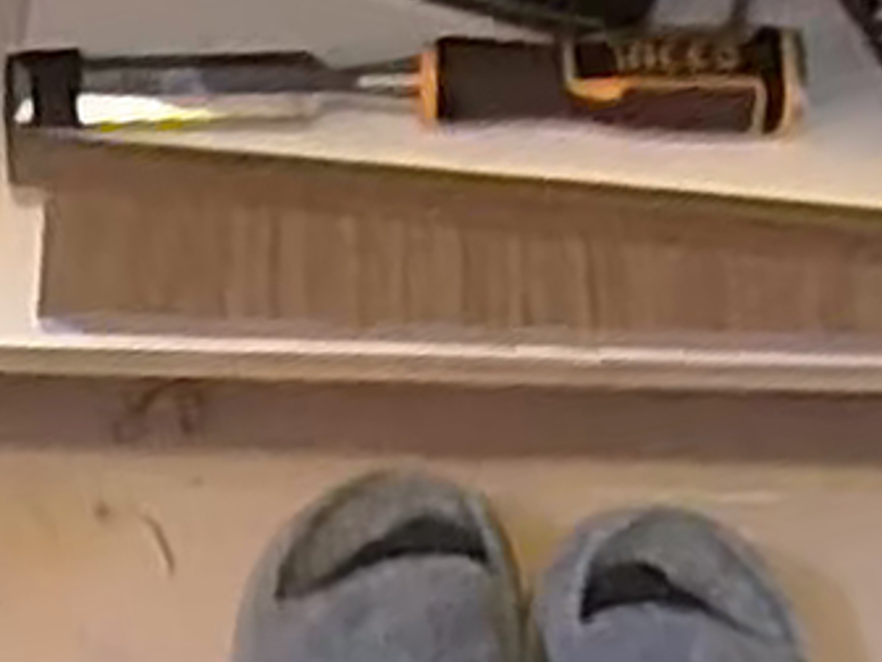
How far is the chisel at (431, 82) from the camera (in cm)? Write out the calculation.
Endpoints: (6, 82), (801, 82)
Physical size ≈ 27.6 cm
Size in the image = 801 − 6 = 795 px
Focal length ≈ 2090 px
Depth = focal length × physical size / size in the image = 2090 × 27.6 / 795 = 72.6 cm
